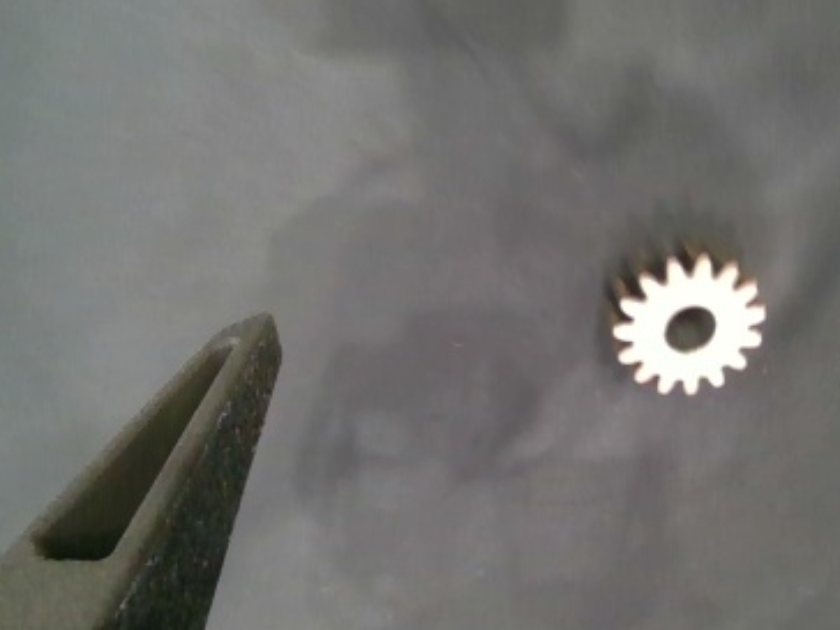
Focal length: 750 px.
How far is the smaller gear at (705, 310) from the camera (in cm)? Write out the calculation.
Real size ~ 3.9 cm
Opposite edges: (634, 363), (748, 280)
Apparent size = sqrt((748 - 634)**2 + (363 - 280)**2) = 141 px
Depth = focal length * real size / apparent size = 750 * 3.9 / 141 = 20.7 cm
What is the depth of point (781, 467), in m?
0.265
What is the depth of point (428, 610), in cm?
29.0
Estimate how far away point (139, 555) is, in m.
0.077
